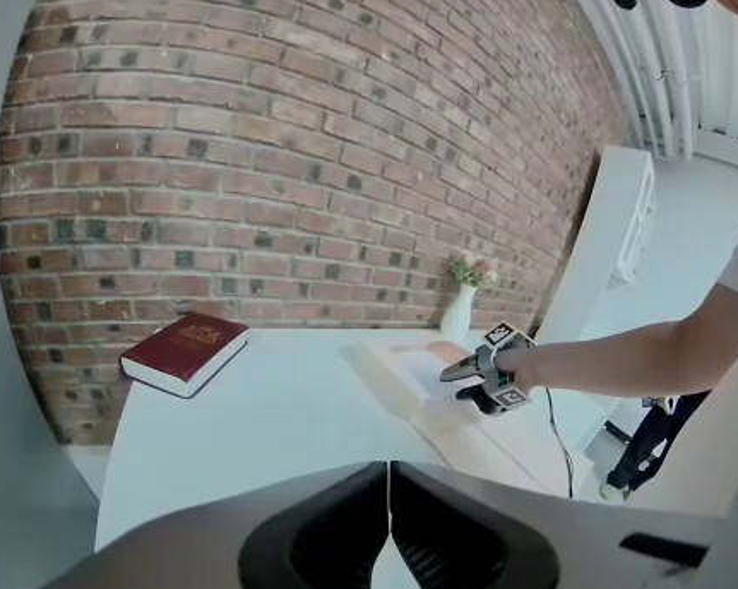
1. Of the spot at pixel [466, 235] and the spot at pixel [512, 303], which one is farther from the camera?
spot at pixel [512, 303]
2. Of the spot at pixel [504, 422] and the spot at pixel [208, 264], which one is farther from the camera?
spot at pixel [208, 264]
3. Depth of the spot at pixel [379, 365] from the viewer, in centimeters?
55.0
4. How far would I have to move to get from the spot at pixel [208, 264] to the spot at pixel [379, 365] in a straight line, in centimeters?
47.4
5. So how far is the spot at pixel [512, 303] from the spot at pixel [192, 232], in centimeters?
144.9
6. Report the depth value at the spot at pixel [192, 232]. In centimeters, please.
54.9
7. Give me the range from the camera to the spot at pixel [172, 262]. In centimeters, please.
54.6
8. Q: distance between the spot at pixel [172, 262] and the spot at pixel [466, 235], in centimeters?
93.8
